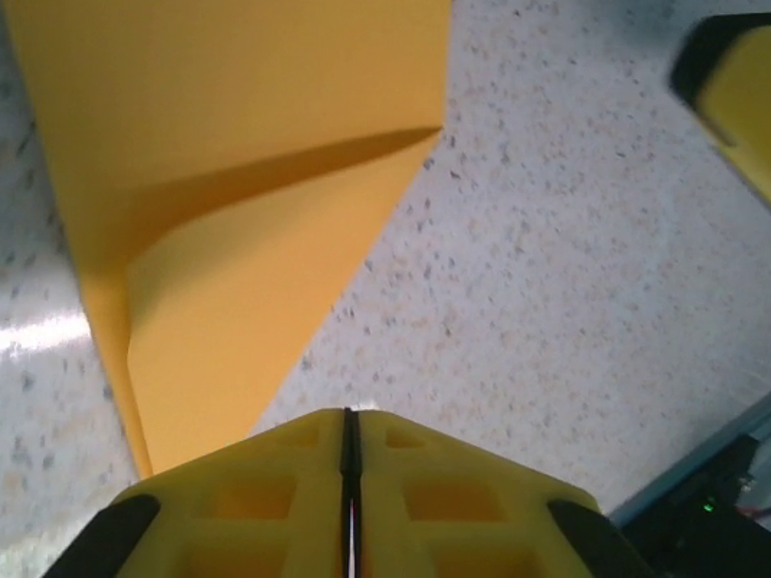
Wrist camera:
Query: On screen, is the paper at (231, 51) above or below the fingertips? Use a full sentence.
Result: The paper at (231, 51) appears above the fingertips in the shot.
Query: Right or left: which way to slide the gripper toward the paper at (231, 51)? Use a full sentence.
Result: The paper at (231, 51) is positioned to the gripper's left.
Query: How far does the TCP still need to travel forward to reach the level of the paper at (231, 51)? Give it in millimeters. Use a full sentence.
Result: Ignoring sideways offset, the paper at (231, 51) is ahead of the fingertips along the approach axis by 52 millimetres.
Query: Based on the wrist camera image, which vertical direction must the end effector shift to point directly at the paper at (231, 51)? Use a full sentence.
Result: In the camera picture, the vertical way to aim at the paper at (231, 51) is up.
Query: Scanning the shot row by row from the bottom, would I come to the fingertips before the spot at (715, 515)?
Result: No.
